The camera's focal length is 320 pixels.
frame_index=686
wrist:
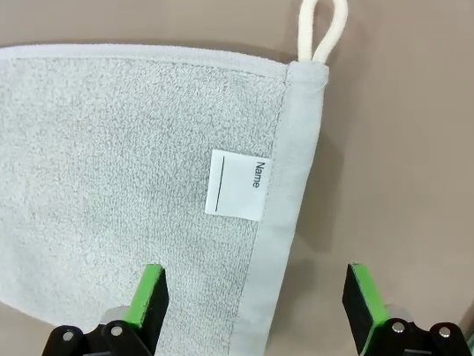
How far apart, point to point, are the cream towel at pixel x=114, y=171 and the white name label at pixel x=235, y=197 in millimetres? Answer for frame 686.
approximately 63 mm
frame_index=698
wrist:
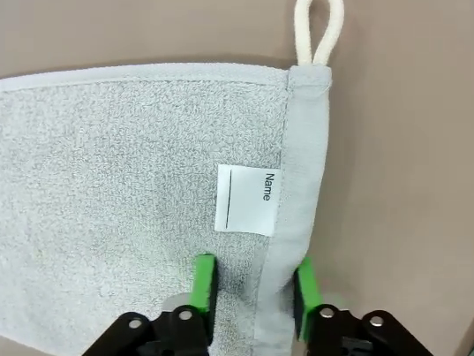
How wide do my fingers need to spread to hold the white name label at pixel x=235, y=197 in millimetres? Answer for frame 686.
approximately 27 mm
